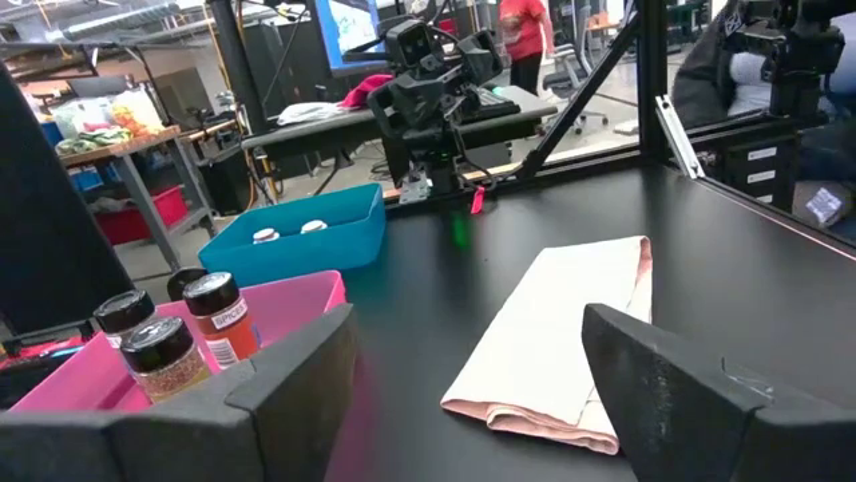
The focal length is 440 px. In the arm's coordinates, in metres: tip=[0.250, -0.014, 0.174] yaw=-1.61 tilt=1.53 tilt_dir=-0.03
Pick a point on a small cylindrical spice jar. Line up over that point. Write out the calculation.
Small cylindrical spice jar: at (216, 301)
Going straight down, the gripper lands: below the picture
Offset right in the picture: about -0.222 m
Offset up in the picture: about 0.234 m
Picture right, in the arm's axes = (cos(yaw), sin(yaw)) = (cos(-1.61), sin(-1.61)) = (-0.039, -0.999)
Picture up, in the arm's axes = (-sin(yaw), cos(yaw)) = (0.999, -0.039)
Move = offset right * picture right + offset up * picture up = -0.222 * (-0.039, -0.999) + 0.234 * (0.999, -0.039) = (0.242, 0.213) m
New position = tip + move = (0.250, -0.014) + (0.242, 0.213) = (0.492, 0.199) m
Length of the move = sqrt(0.242^2 + 0.213^2) = 0.322 m
Already lined up (within 0.02 m)? 0.322 >= 0.02, so no
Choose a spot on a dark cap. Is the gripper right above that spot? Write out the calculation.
Dark cap: at (126, 309)
Going straight down, the gripper lands: below the picture
Offset right in the picture: about -0.308 m
Offset up in the picture: about 0.238 m
Picture right, in the arm's axes = (cos(yaw), sin(yaw)) = (cos(-1.61), sin(-1.61)) = (-0.039, -0.999)
Picture up, in the arm's axes = (-sin(yaw), cos(yaw)) = (0.999, -0.039)
Move = offset right * picture right + offset up * picture up = -0.308 * (-0.039, -0.999) + 0.238 * (0.999, -0.039) = (0.250, 0.298) m
New position = tip + move = (0.250, -0.014) + (0.250, 0.298) = (0.500, 0.284) m
Length of the move = sqrt(0.250^2 + 0.298^2) = 0.389 m
Lined up (within 0.02 m)? 0.389 >= 0.02, so no
